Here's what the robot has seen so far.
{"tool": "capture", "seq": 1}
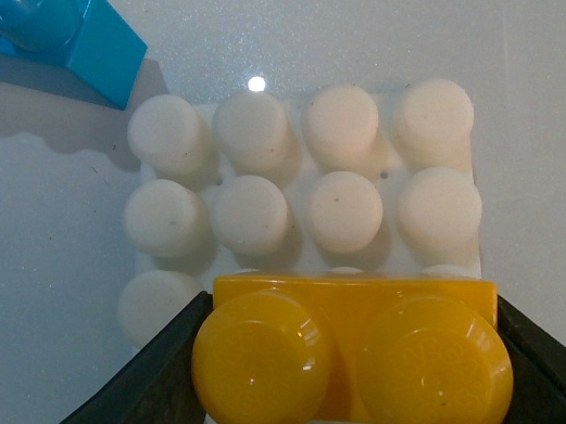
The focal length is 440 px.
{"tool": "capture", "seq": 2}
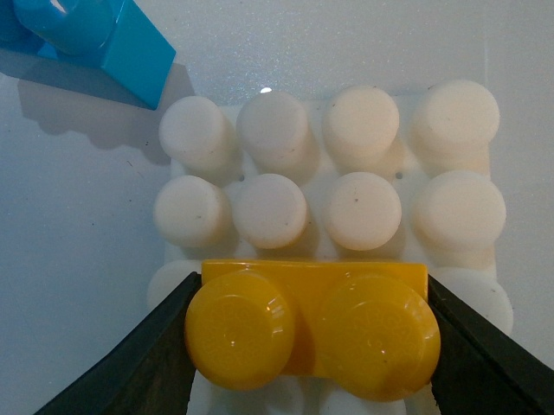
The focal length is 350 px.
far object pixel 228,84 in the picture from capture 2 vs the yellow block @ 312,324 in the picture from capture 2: Pixel 228,84 in the picture from capture 2.
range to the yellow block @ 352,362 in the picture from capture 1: 8.3 cm.
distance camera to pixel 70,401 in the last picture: 5.6 cm.
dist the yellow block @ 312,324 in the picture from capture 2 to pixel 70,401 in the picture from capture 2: 5.1 cm.
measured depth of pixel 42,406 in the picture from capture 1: 17.1 cm.
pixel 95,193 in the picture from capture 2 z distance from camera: 16.4 cm.
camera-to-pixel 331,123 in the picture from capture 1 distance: 14.5 cm.
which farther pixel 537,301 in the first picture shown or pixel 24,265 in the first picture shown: Pixel 24,265 in the first picture shown.
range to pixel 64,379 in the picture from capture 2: 15.4 cm.
